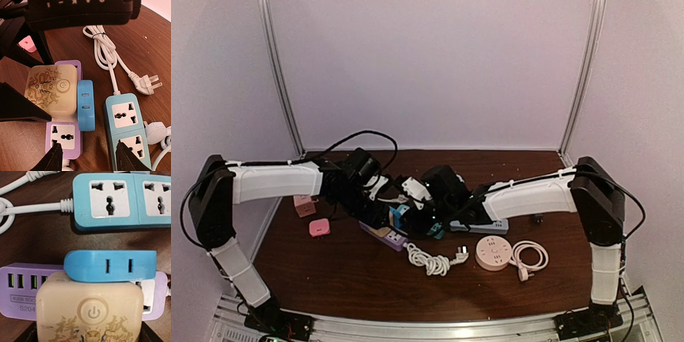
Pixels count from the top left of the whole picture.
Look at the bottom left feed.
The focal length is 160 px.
Input: hmm, the purple power strip @ (19, 290)... left of my hand or right?
(1) right
(2) left
Output: (2) left
Input: What's the image-vertical offset of the beige plug block @ (90, 319) from the gripper's line in the wrist camera?
(1) 0.025 metres up
(2) 0.025 metres down
Output: (1) 0.025 metres up
Input: The blue adapter @ (111, 266) is the target. How far do I shift sideways and vertically to align?
(1) 0.011 metres to the right, then 0.044 metres up
(2) 0.011 metres to the right, then 0.044 metres down
Output: (1) 0.011 metres to the right, then 0.044 metres up
Input: How much more must the gripper move forward for its fingers to be level with the purple power strip @ (19, 290)?
(1) 0.015 metres
(2) 0.039 metres
(3) 0.024 metres
(4) 0.009 metres
Output: (2) 0.039 metres
